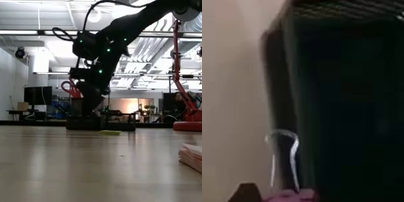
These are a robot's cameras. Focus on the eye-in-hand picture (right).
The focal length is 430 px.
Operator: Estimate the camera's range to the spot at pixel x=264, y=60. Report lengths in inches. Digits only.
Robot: 6.2
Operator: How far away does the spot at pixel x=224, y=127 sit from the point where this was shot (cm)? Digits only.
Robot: 14.8
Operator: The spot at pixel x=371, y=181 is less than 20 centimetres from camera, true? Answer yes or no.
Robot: Yes
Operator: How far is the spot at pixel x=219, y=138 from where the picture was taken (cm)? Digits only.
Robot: 14.7
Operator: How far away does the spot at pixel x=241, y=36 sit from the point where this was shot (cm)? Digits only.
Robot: 15.6
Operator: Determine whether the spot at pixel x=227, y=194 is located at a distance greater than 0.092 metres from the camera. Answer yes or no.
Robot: Yes
